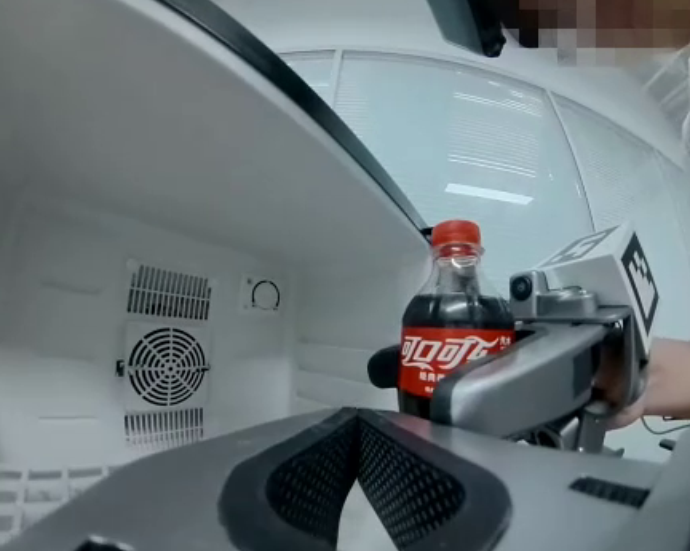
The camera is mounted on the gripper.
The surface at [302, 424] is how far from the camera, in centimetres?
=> 8.9 centimetres
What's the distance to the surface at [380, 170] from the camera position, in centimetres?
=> 17.0 centimetres
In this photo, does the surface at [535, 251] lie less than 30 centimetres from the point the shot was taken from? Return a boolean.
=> False
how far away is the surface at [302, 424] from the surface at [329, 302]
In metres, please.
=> 0.233 metres
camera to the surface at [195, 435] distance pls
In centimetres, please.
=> 22.3 centimetres
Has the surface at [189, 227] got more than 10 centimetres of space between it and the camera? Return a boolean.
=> True
